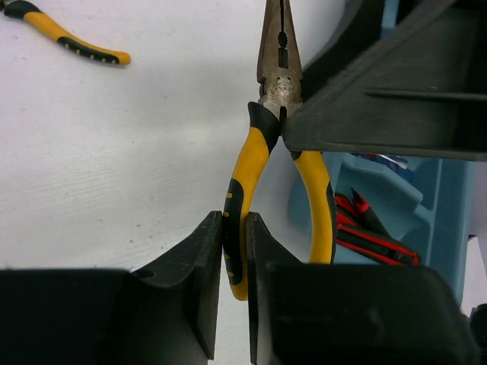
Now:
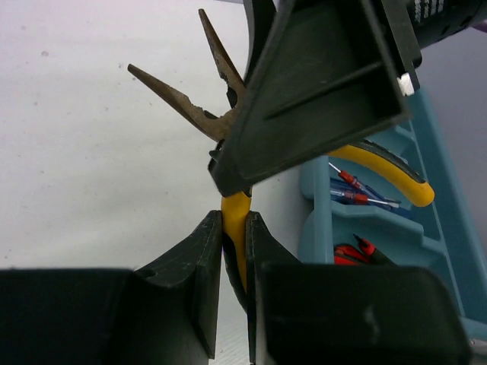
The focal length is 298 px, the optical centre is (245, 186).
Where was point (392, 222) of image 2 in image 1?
[395, 185]
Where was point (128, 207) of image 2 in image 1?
[120, 108]
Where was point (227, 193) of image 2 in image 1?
moved
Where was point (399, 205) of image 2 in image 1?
[406, 166]
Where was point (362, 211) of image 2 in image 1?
[370, 167]
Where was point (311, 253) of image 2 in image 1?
[306, 201]
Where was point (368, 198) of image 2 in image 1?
[379, 154]
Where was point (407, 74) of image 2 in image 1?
moved
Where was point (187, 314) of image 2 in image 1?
on the gripper
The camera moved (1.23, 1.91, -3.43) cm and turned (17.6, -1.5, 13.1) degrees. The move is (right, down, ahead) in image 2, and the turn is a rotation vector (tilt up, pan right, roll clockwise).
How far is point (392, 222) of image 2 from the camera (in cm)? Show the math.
Same point in image 1: (395, 185)
Lens distortion: small
Without the rotation = (395, 185) rotated by (-17.6, 1.5, -13.1) degrees = (416, 242)
Shift in x = 416 - 392 = 24 px
Pixels from centre = 416 - 245 = 171 px
Depth = (focal length × move right - pixels from centre × move ahead) / shift = (298 × 1.23 - 171 × (-3.43)) / 24 = (366.54 - (-586.53)) / 24 = 953.07 / 24 = 39.7 cm
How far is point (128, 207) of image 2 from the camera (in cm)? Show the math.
Same point in image 1: (120, 108)
Lens distortion: small
Without the rotation = (120, 108) rotated by (-17.6, 1.5, -13.1) degrees = (127, 229)
Shift in y = 229 - 207 = 22 px
Pixels from centre = 229 - 186 = 43 px
Depth = (focal length × move down - pixels from centre × move ahead) / shift = (298 × 1.91 - 43 × (-3.43)) / 22 = (569.18 - (-147.49)) / 22 = 716.67 / 22 = 32.6 cm
